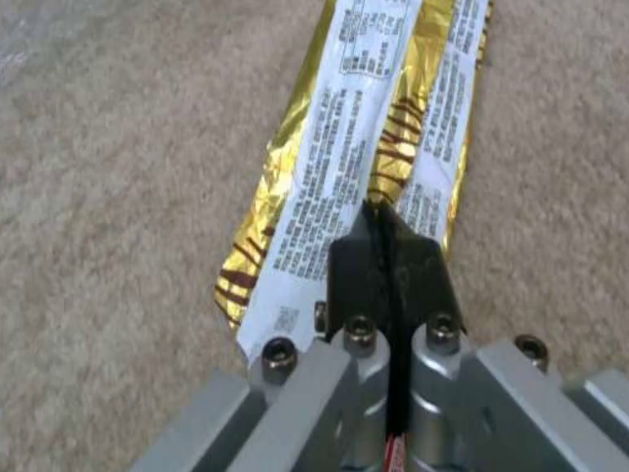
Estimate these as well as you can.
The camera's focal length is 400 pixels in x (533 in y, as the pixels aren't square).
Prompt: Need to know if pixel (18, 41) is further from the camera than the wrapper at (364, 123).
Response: yes

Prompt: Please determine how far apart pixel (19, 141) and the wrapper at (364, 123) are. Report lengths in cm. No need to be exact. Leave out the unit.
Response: 16

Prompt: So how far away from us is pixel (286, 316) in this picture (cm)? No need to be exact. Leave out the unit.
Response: 13

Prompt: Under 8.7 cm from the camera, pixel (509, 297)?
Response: no

